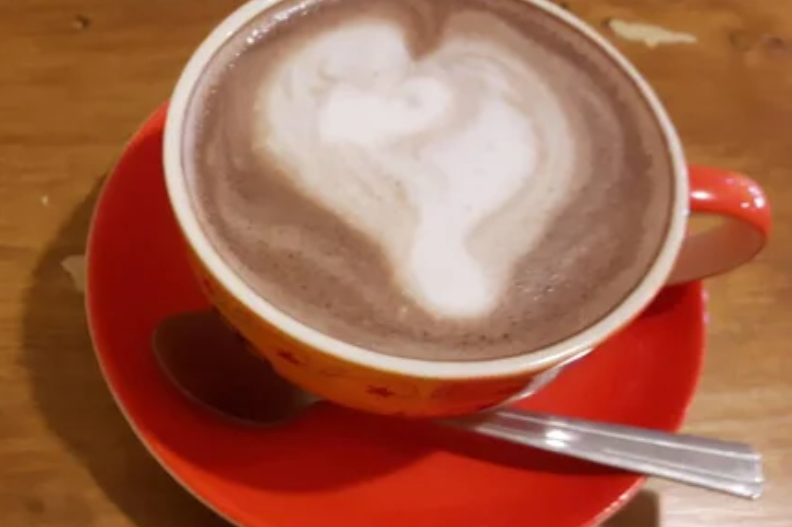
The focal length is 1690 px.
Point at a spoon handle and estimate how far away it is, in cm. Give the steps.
Pixel: (628, 450)
Endpoints: (444, 421), (761, 476)
Size in pixels = √((761 − 444)² + (476 − 421)²) = 322 px
Actual size ≈ 6.6 cm
Distance = focal length × actual size / size in pixels = 1690 × 6.6 / 322 = 34.6 cm
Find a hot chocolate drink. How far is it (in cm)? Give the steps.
Pixel: (426, 170)
Endpoints: (186, 118), (669, 218)
Size in pixels = √((669 − 186)² + (218 − 118)²) = 493 px
Actual size ≈ 9.8 cm
Distance = focal length × actual size / size in pixels = 1690 × 9.8 / 493 = 33.6 cm
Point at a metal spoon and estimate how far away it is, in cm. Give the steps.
Pixel: (579, 439)
Endpoints: (159, 356), (761, 478)
Size in pixels = √((761 − 159)² + (478 − 356)²) = 614 px
Actual size ≈ 12.8 cm
Distance = focal length × actual size / size in pixels = 1690 × 12.8 / 614 = 35.2 cm
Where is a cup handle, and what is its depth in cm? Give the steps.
Pixel: (730, 229)
Endpoints: (702, 277), (741, 175)
Size in pixels = √((741 − 702)² + (277 − 175)²) = 109 px
Actual size ≈ 2.2 cm
Distance = focal length × actual size / size in pixels = 1690 × 2.2 / 109 = 34.1 cm
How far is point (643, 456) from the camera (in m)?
0.345
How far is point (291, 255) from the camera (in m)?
0.327
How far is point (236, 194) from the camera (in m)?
0.334
